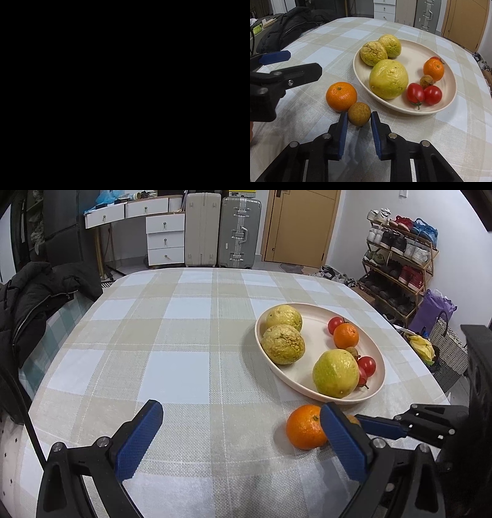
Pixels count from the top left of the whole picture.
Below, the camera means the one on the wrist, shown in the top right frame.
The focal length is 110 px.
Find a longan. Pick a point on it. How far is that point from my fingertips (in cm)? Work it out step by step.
Where the fingertips would meet: pixel (359, 118), depth ≈ 12.9 cm
Longan: pixel (359, 114), depth ≈ 12.9 cm
Forward = object depth - fingertip depth = 12.9 - 12.9 = 0.0 cm
Right of the fingertips ≈ 0.0 cm
Down from the fingertips ≈ -0.6 cm
Straight-line distance = sqrt(forward^2 + right^2 + down^2) = sqrt(0.0^2 + 0.0^2 + (-0.6)^2) = 0.6 cm
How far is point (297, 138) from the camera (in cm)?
14.5
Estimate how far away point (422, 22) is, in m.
1.348
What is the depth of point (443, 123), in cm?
13.8
